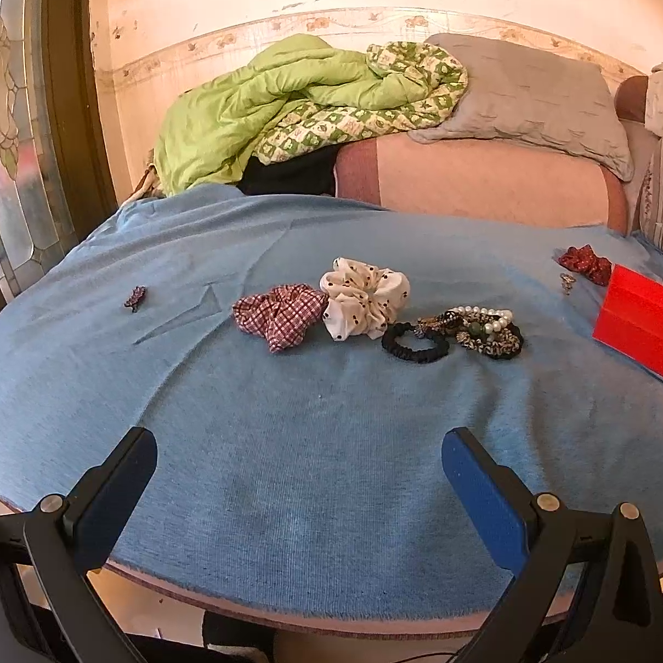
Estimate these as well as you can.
What distance separates the red checked scrunchie @ 279,312 from the camera? No need to be exact.
Answer:
29 centimeters
What distance separates the white dotted scrunchie @ 364,304 from the camera? No need to be exact.
Answer:
28 centimeters
What distance separates the blue blanket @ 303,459 from the camera? No need to be exact.
Answer:
20 centimeters
What distance separates the small dark clip from the camera? No need to be exact.
Answer:
38 centimeters
How wide is the red checked scrunchie @ 279,312, for grasping purposes? No need to be exact.
Answer:
8 centimeters
